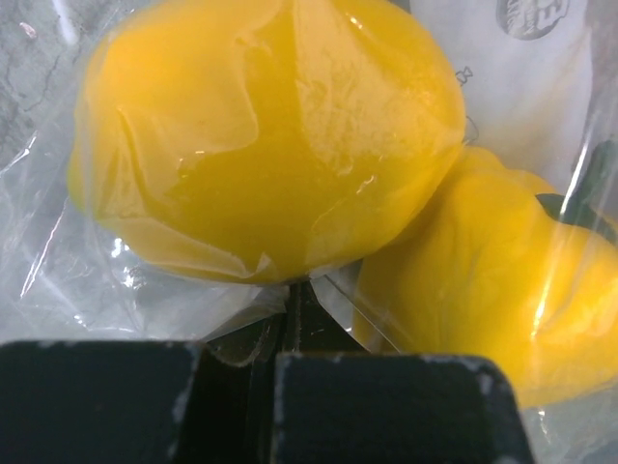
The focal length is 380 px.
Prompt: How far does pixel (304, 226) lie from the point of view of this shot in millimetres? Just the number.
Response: 88

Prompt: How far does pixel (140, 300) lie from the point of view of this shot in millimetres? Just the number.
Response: 151

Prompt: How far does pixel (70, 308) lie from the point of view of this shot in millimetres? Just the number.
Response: 150

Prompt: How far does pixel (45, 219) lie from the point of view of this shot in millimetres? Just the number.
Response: 130

